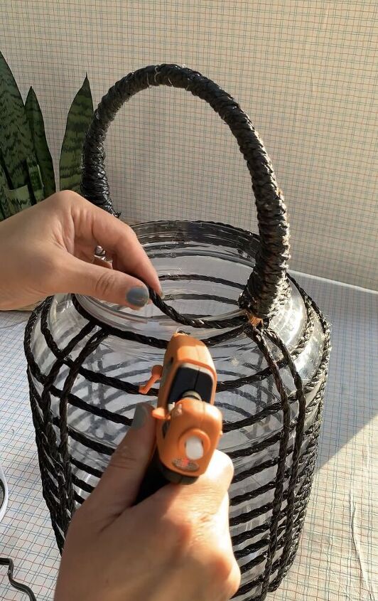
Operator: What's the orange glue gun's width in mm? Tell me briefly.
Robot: roughly 34 mm
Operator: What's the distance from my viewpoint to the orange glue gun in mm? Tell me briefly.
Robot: 367 mm.
